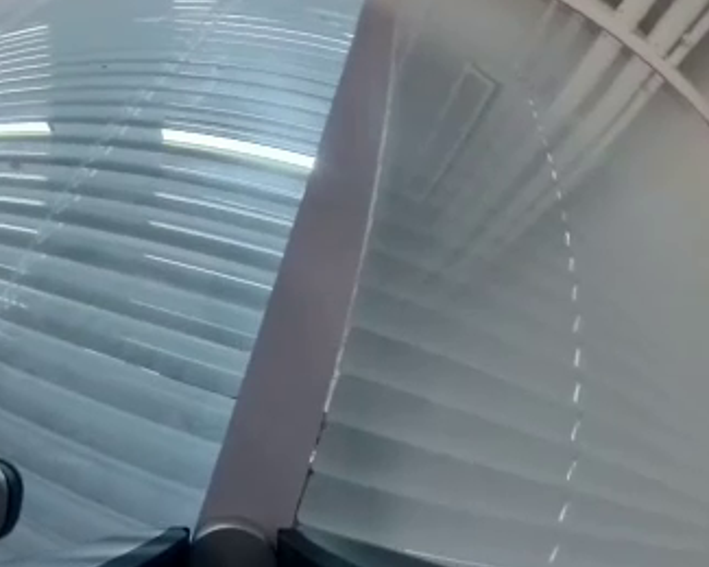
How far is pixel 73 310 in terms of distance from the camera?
13.1 centimetres

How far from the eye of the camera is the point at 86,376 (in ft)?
0.39

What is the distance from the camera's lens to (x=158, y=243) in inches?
6.43

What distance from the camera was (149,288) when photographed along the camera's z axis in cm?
14.9

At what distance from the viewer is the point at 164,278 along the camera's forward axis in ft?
0.51

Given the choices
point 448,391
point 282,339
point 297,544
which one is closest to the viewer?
point 297,544

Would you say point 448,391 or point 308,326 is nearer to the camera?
point 308,326

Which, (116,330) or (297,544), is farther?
(116,330)

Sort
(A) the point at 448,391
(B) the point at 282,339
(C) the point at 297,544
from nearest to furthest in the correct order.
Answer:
(C) the point at 297,544
(B) the point at 282,339
(A) the point at 448,391

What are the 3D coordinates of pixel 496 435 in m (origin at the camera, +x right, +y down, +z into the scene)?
(0.078, 0.074, 0.166)

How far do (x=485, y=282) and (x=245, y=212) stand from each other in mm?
146

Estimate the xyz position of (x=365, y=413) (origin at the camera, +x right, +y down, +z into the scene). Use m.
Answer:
(0.007, 0.059, 0.148)

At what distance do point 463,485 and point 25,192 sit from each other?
32.5 cm

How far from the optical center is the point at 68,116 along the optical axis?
200mm

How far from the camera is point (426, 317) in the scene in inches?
7.16

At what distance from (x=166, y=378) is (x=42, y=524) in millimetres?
97

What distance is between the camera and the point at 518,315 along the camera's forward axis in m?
0.21

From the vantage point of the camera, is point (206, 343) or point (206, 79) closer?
point (206, 343)

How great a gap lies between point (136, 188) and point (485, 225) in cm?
22.6

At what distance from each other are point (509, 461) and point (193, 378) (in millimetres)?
168

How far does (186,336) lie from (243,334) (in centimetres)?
2.8

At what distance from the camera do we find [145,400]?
0.12 metres

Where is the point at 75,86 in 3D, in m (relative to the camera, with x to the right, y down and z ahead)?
(-0.228, -0.202, 0.222)
